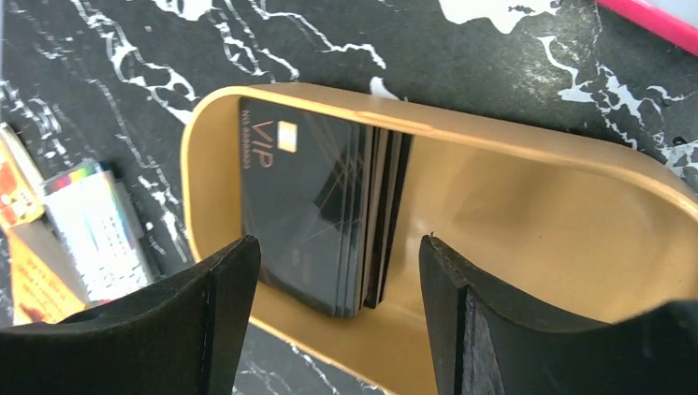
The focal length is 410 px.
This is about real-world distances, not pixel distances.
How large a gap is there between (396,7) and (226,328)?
0.407 feet

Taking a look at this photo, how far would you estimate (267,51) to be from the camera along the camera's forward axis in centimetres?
18.7

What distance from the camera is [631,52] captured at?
0.384 feet

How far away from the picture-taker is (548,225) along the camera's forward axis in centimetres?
14.0

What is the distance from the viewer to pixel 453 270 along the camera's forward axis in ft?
0.341

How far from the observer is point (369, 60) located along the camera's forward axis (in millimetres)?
162

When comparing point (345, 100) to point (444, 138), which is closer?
point (444, 138)

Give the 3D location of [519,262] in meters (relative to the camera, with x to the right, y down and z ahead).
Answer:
(0.064, 0.024, 0.149)

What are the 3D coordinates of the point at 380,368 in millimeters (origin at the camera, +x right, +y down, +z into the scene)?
(12, 67, 158)

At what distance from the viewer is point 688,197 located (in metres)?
0.088

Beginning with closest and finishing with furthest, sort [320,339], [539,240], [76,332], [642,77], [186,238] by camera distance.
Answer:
[76,332] < [642,77] < [539,240] < [320,339] < [186,238]

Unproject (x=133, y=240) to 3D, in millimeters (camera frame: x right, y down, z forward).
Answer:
(-151, 30, 285)

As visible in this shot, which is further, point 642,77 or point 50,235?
point 50,235

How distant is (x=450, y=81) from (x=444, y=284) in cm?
7.7

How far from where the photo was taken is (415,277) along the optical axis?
17.6 centimetres

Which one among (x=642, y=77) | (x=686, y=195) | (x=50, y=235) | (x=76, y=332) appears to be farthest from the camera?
(x=50, y=235)

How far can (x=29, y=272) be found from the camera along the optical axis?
0.377 metres

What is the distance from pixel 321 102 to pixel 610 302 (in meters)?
0.119

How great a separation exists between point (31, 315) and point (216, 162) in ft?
1.251

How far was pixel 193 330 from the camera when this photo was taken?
8.9 cm

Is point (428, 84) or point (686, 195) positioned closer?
point (686, 195)

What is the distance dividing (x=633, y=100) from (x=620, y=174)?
4.5cm

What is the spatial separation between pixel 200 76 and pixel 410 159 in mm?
126
